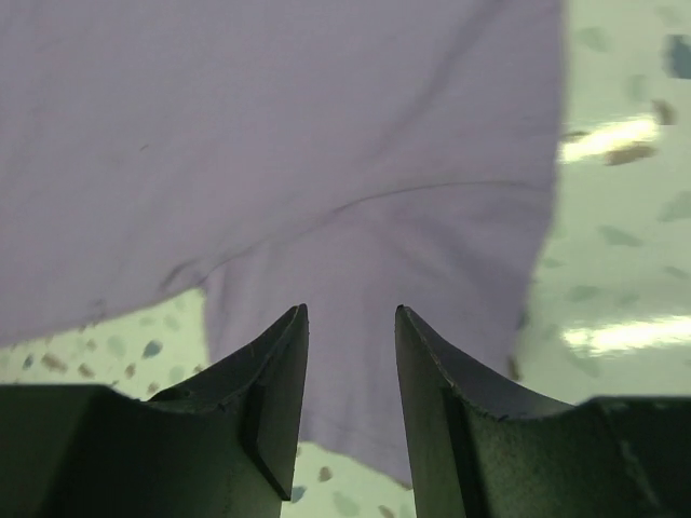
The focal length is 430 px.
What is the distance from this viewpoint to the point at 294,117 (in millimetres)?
254

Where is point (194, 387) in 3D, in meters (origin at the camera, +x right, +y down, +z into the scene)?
(-0.029, 0.022, 0.077)

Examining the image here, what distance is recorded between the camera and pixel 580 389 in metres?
0.21

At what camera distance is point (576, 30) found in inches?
7.78

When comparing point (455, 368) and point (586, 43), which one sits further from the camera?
point (586, 43)

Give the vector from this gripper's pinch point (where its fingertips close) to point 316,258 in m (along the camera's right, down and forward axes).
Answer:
(-0.021, -0.022, 0.109)

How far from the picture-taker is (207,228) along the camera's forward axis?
0.935 feet

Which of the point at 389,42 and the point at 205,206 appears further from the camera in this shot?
the point at 205,206

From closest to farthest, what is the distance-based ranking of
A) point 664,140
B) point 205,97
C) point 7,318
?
point 664,140 < point 205,97 < point 7,318

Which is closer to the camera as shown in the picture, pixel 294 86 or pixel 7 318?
pixel 294 86

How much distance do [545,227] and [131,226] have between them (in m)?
0.28

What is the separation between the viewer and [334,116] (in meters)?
0.24

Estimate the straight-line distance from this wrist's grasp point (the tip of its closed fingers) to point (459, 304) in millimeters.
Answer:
100

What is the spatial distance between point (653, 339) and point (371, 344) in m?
0.14

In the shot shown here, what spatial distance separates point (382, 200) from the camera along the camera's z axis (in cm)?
23.9

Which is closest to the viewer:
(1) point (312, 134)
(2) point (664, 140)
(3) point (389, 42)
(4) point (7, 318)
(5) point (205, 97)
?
(2) point (664, 140)

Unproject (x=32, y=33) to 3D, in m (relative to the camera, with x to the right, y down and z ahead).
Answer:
(-0.250, -0.180, 0.327)

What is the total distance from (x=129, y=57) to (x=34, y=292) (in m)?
0.21

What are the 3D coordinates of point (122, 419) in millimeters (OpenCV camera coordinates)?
(-21, 14, 38)

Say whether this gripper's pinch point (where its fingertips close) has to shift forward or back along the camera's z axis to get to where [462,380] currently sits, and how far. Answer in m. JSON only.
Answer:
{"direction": "back", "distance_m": 0.067}

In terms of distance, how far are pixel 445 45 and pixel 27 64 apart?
330 millimetres

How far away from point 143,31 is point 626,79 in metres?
0.30

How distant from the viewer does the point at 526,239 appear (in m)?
0.21

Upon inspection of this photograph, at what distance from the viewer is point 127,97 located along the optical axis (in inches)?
11.76

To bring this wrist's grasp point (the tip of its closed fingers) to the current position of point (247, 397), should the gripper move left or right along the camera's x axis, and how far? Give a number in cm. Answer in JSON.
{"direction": "left", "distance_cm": 1.7}

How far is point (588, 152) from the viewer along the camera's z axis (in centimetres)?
20.1

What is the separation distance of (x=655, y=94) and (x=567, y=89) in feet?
0.12
